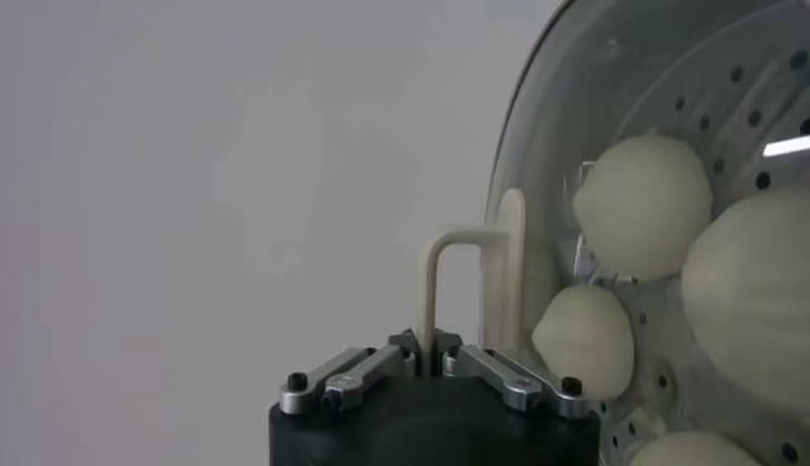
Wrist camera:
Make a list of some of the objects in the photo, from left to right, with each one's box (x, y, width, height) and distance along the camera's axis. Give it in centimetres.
- white steamed bun: [532, 285, 102, 115], 26.1 cm
- white steamed bun: [573, 134, 140, 147], 20.6 cm
- white steamed bun: [682, 187, 128, 228], 13.8 cm

